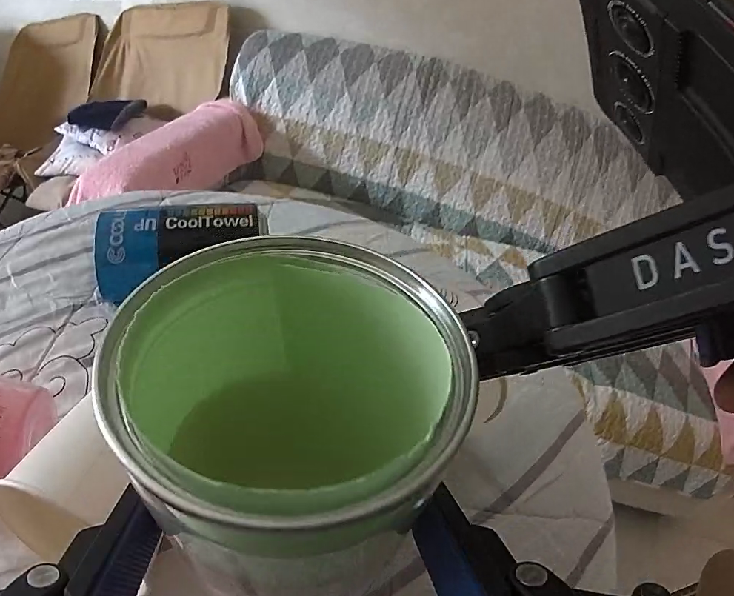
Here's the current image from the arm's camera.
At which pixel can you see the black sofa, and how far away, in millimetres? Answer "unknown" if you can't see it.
unknown
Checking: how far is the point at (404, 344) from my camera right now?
101 mm
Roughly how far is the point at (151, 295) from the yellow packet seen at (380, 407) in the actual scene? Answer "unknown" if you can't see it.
unknown
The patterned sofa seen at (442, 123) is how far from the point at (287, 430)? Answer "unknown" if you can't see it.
1197 mm
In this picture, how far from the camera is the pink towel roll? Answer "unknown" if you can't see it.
901 mm
